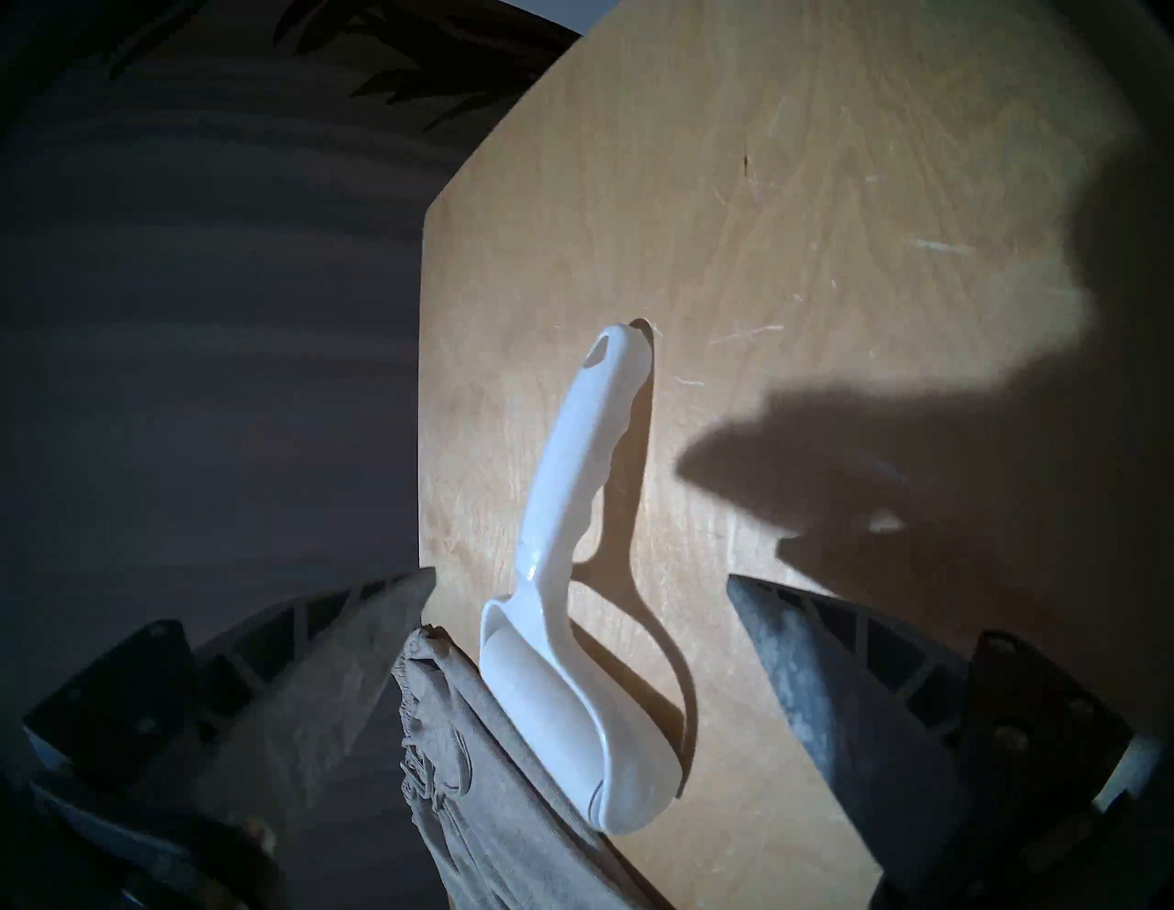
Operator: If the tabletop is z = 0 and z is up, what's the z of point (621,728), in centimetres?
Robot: ~3.4 cm
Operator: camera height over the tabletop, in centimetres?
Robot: ~12.3 cm
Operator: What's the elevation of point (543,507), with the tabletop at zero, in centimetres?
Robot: ~4.2 cm
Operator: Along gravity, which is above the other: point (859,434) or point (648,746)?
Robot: point (648,746)
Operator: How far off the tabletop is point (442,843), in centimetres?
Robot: ~2.3 cm
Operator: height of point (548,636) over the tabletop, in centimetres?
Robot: ~4.4 cm
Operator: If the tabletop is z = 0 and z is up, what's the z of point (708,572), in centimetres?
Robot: ~0.0 cm
